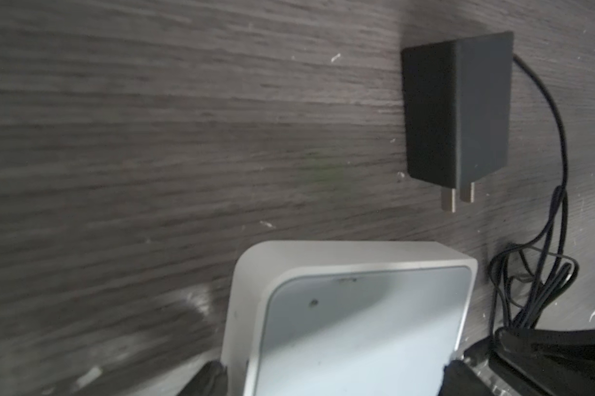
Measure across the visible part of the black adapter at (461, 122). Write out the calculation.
Physical span ≈ 4.0 cm
Endpoints: (405, 125), (509, 120)
Apparent span = √((509 - 405)² + (125 - 120)²) = 104 px
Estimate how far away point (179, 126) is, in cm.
8.8
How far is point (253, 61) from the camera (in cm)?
9.5
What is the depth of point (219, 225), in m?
0.100
